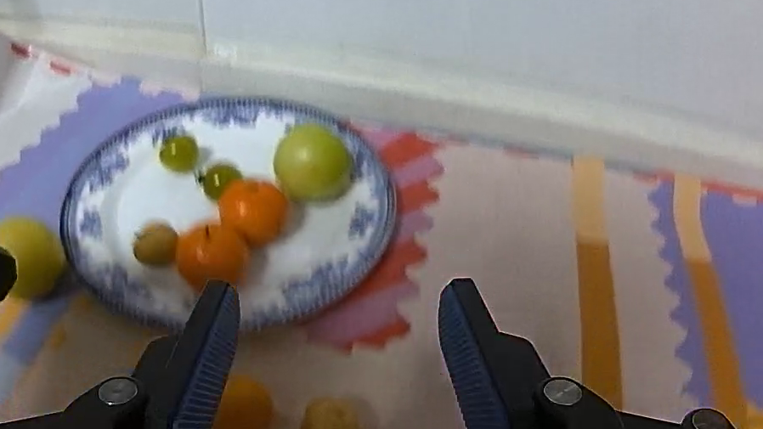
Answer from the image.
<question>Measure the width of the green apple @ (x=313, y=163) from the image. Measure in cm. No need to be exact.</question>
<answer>5</answer>
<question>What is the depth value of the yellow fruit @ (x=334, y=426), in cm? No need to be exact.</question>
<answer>20</answer>
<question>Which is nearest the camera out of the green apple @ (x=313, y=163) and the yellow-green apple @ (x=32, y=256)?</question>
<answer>yellow-green apple</answer>
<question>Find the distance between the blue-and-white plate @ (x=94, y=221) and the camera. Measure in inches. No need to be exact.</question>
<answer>12</answer>
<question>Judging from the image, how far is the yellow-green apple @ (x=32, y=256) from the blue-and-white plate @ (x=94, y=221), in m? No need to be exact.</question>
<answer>0.06</answer>
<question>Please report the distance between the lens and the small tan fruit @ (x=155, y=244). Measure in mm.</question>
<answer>279</answer>
